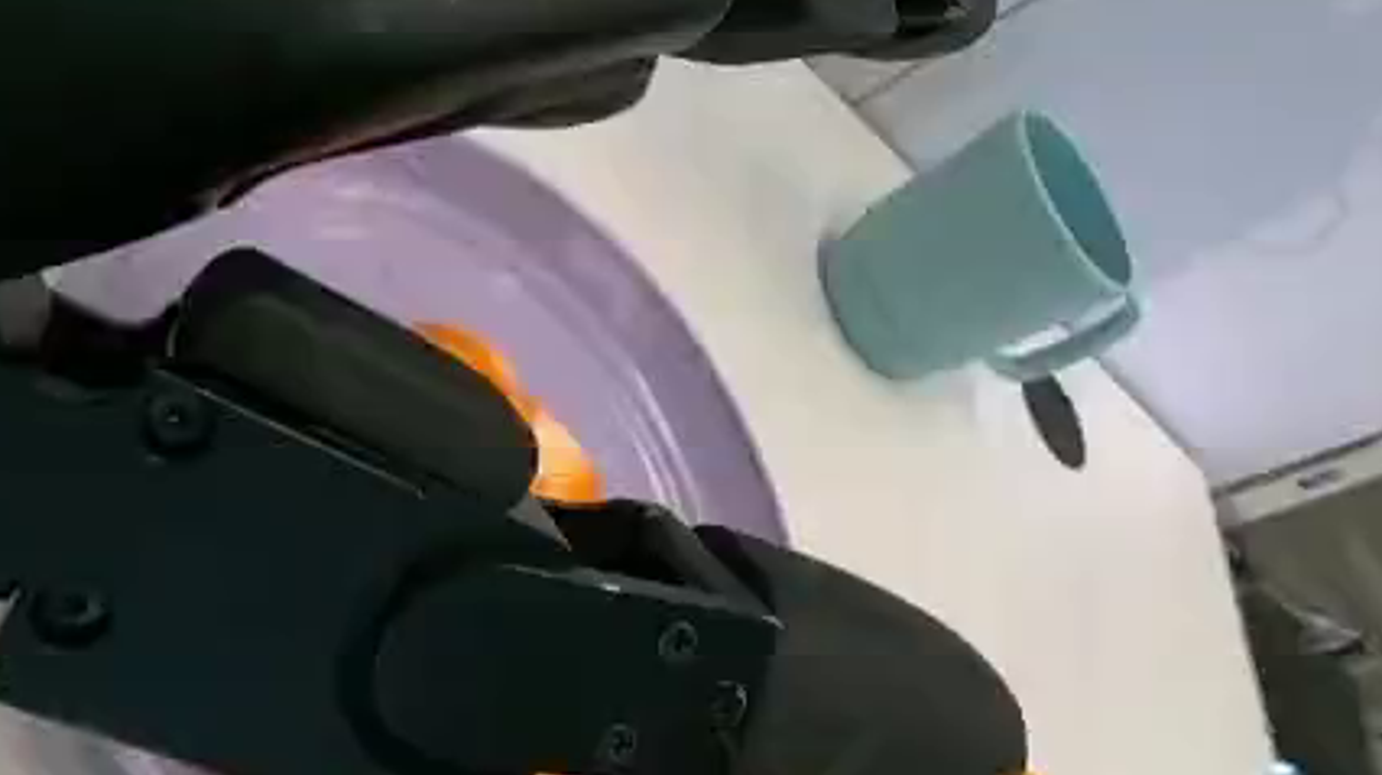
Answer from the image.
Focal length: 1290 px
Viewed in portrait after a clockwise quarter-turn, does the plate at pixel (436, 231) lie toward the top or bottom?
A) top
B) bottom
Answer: A) top
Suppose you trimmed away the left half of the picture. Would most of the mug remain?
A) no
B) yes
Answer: B) yes
